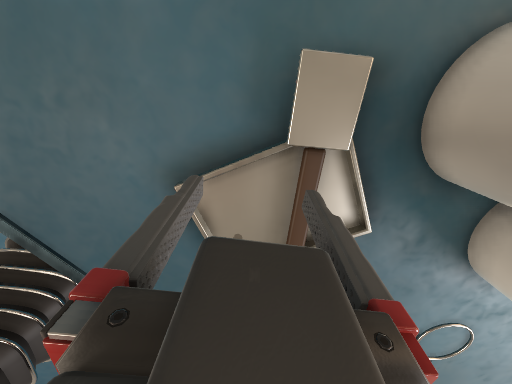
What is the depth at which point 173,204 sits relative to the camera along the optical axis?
11.9cm

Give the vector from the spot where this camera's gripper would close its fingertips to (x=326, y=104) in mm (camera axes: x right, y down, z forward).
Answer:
(72, -88, 42)

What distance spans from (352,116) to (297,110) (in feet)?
0.188

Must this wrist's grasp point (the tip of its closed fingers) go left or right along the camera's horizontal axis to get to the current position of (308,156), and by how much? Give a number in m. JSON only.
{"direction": "right", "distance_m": 0.061}

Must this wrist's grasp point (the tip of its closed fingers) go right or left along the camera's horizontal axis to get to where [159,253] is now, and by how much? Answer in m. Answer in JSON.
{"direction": "left", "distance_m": 0.041}

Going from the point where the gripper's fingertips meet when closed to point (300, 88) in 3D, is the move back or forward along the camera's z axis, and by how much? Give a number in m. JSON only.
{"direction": "forward", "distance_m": 0.036}

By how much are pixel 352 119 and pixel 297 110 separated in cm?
5.8

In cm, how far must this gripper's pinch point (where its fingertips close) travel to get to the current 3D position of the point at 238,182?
11.2

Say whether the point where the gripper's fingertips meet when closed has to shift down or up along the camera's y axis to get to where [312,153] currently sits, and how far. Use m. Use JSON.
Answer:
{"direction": "up", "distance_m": 0.043}

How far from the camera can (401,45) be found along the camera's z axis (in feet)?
0.742

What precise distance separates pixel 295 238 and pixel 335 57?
208 millimetres

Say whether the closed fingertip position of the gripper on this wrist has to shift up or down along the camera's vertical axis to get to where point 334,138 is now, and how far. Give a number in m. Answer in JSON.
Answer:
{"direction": "up", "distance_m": 0.057}

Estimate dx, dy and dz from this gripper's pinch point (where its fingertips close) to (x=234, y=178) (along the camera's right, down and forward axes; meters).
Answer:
(-0.027, -0.018, 0.107)

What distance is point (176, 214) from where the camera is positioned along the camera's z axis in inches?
4.40

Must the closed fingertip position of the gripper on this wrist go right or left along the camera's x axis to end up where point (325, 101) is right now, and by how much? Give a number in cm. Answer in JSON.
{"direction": "right", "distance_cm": 7.1}

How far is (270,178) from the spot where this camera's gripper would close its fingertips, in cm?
11.0

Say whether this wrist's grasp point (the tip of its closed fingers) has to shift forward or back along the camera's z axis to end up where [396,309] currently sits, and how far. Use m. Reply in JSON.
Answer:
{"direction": "back", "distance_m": 0.095}

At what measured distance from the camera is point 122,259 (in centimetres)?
7.9

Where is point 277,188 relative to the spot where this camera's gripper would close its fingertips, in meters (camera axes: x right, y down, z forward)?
(0.030, -0.005, 0.113)

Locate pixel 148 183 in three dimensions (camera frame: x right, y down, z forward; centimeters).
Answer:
(-14.8, -1.2, 28.8)
